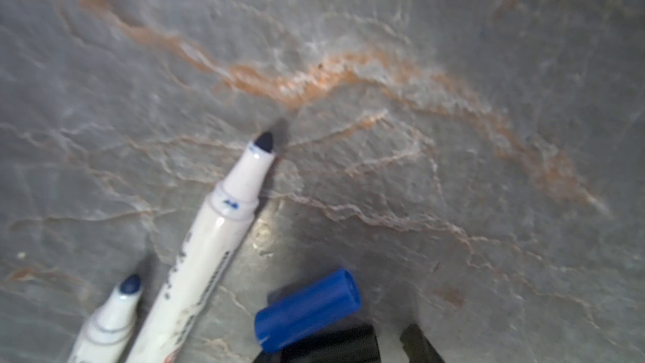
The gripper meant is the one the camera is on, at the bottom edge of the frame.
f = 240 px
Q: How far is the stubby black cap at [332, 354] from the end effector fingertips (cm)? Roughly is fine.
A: 1
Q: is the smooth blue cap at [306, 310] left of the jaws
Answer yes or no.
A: yes
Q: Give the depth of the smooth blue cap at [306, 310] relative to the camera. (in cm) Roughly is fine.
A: 8
